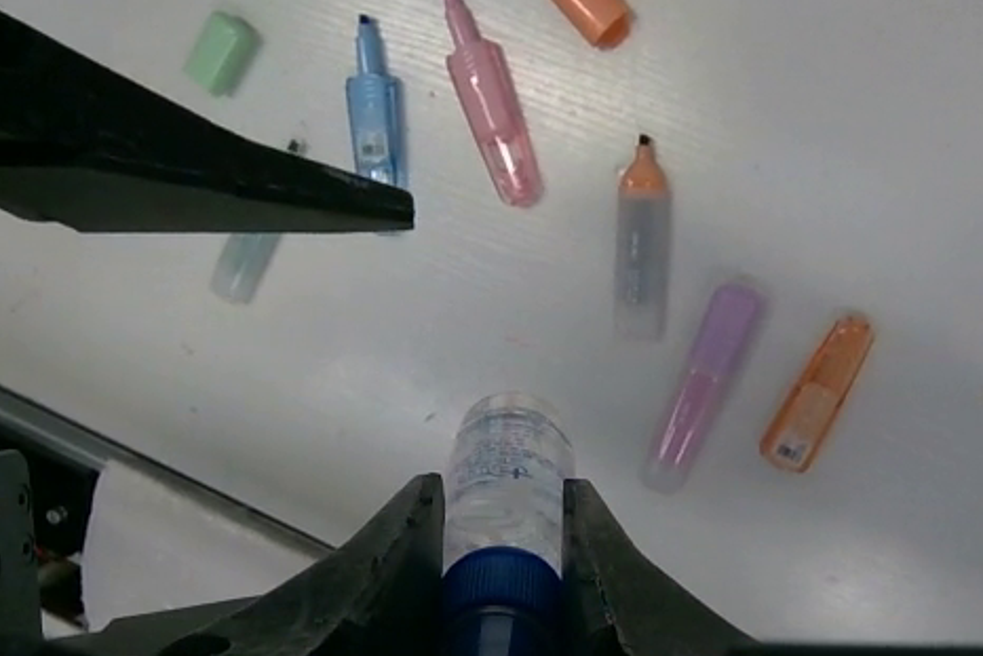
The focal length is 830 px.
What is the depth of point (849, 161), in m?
0.397
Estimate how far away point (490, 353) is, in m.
0.466
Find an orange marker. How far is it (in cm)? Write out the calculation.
Pixel: (813, 393)
Endpoints: (777, 467), (862, 314)
Apparent span = sqrt((862 - 777)^2 + (467 - 314)^2) = 175 px
Actual span: about 8.8 cm
Distance = focal length * actual span / apparent span = 830 * 8.8 / 175 = 41.7 cm
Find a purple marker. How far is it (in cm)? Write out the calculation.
Pixel: (701, 382)
Endpoints: (658, 485), (747, 285)
Apparent span = sqrt((747 - 658)^2 + (485 - 285)^2) = 219 px
Actual span: about 12.0 cm
Distance = focal length * actual span / apparent span = 830 * 12.0 / 219 = 45.5 cm
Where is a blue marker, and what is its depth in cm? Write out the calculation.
Pixel: (372, 102)
Endpoints: (346, 106), (401, 100)
Apparent span = sqrt((401 - 346)^2 + (106 - 100)^2) = 55 px
Actual span: about 2.9 cm
Distance = focal length * actual span / apparent span = 830 * 2.9 / 55 = 43.8 cm
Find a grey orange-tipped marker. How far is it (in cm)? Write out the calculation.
Pixel: (640, 243)
Endpoints: (639, 338), (647, 136)
Apparent span = sqrt((647 - 639)^2 + (338 - 136)^2) = 202 px
Actual span: about 10.3 cm
Distance = focal length * actual span / apparent span = 830 * 10.3 / 202 = 42.3 cm
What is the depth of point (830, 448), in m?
0.432
